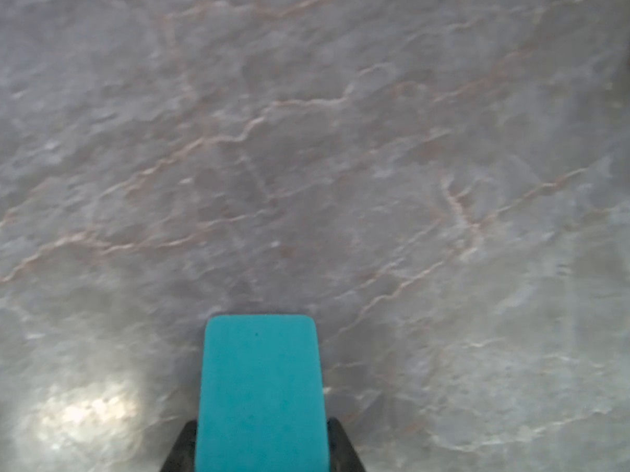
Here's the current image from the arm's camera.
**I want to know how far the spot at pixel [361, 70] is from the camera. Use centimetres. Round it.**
10

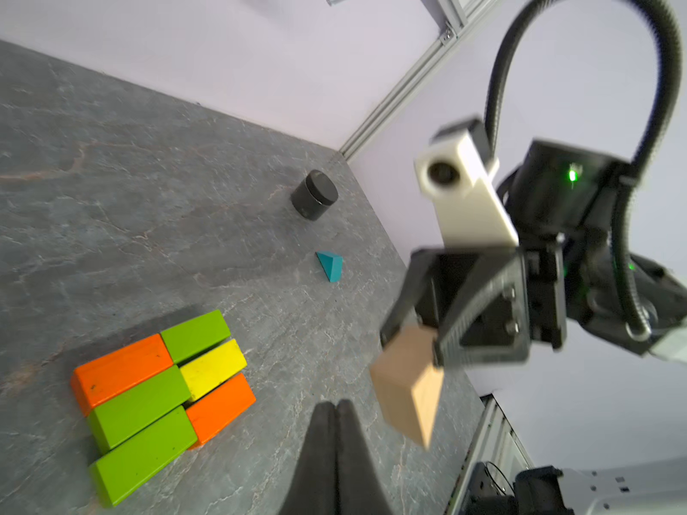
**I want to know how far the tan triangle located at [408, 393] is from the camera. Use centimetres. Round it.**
14

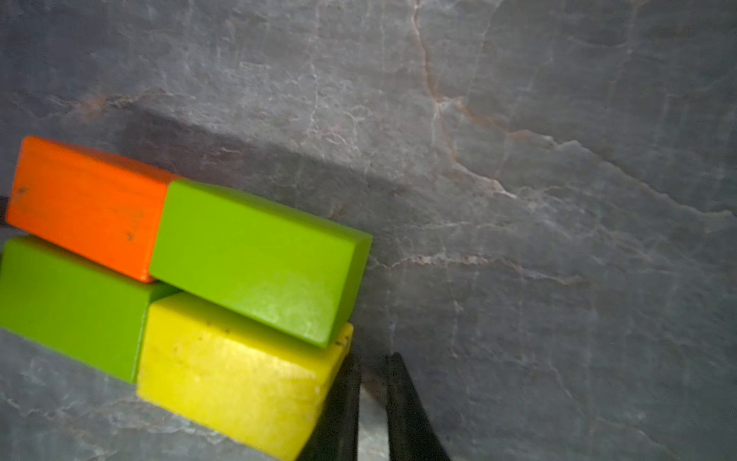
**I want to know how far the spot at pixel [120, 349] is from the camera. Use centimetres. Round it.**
8

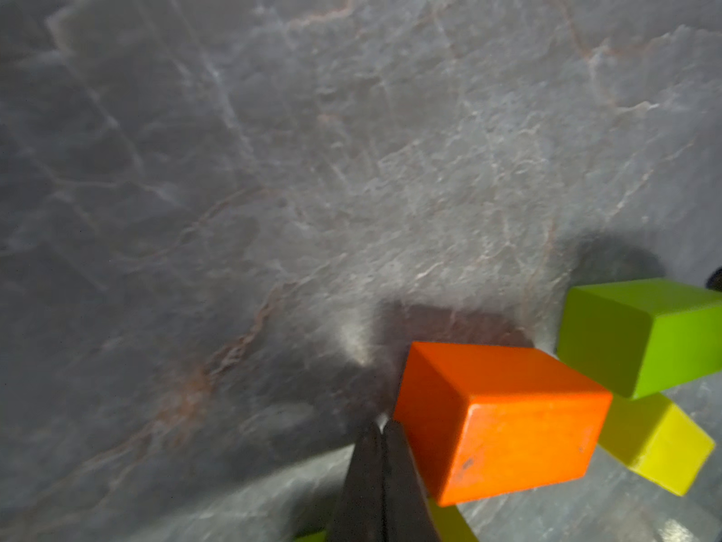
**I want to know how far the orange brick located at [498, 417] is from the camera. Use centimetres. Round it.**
7

